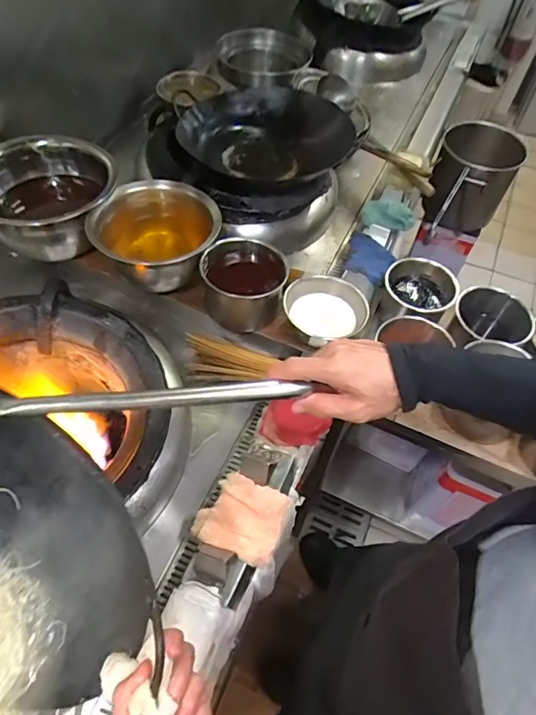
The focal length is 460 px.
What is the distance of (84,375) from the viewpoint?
0.949m

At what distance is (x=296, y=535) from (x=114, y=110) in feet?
4.670

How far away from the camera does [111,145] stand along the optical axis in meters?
1.454

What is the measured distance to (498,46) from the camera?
6.784 feet

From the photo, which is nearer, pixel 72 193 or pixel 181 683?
pixel 181 683

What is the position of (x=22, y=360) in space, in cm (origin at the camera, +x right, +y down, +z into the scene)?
(-48.1, 0.5, 90.0)

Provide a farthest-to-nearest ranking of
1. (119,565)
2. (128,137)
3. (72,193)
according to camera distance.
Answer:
(128,137) → (72,193) → (119,565)

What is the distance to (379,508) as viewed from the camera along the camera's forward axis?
4.285 feet

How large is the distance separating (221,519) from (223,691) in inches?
32.02

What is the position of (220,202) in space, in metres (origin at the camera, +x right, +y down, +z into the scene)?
(-0.111, -0.364, 1.083)

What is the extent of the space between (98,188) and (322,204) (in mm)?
552

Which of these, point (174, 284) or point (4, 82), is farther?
point (4, 82)

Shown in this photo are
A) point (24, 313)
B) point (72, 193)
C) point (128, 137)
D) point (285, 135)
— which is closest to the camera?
point (24, 313)

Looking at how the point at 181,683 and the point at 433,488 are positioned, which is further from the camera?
the point at 433,488

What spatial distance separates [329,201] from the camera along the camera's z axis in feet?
3.934

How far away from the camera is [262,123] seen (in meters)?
1.259

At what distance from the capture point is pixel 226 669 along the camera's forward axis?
1.236 meters

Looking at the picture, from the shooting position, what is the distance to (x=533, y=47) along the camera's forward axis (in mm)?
1675

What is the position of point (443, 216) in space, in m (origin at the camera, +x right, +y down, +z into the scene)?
(0.619, -0.495, 1.619)

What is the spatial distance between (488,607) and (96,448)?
2.779 ft

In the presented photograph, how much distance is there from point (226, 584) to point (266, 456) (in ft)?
0.663

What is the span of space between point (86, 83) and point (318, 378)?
1.288m

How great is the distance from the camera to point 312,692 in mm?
666
